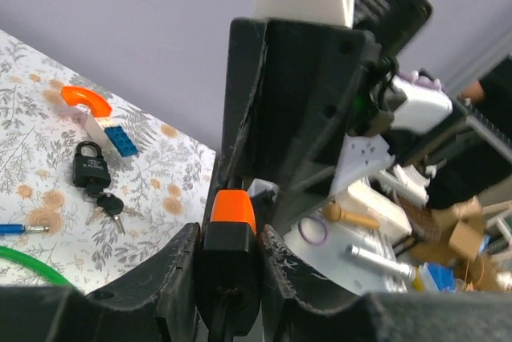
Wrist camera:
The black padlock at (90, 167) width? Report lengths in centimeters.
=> 5.1 cm
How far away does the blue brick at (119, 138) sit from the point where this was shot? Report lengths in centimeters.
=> 60.6 cm
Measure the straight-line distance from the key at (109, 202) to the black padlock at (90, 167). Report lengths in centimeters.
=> 6.7 cm
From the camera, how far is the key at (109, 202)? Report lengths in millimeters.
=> 543 mm
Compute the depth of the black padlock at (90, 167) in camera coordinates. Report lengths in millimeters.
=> 555 mm
